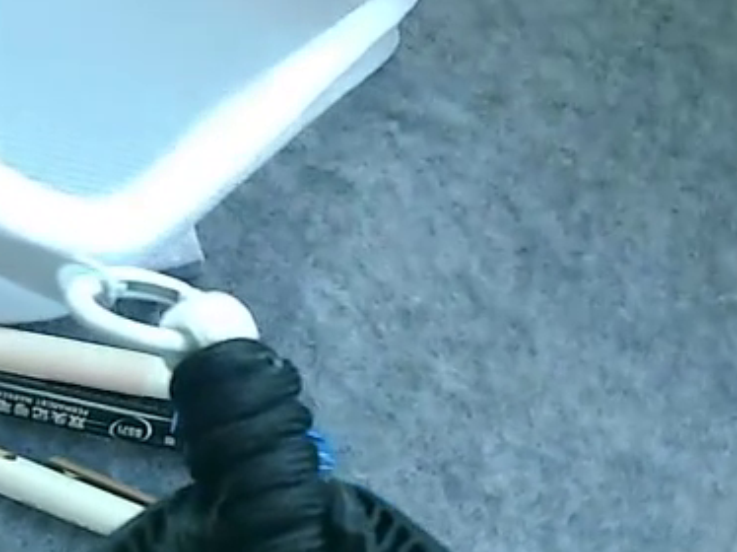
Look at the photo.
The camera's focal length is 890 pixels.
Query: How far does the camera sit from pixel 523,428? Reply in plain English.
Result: It's roughly 268 millimetres from the lens.
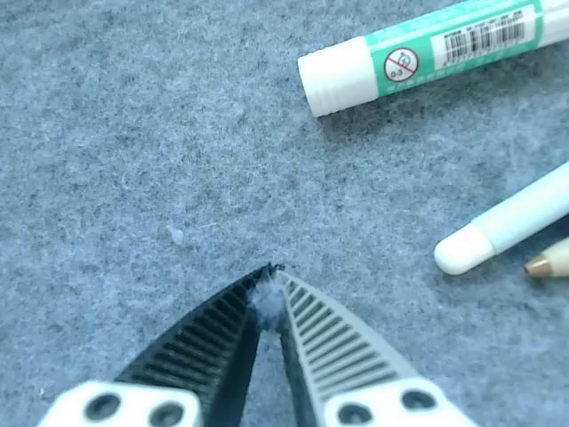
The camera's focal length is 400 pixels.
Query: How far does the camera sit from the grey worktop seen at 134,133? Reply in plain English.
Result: It's roughly 152 millimetres from the lens.
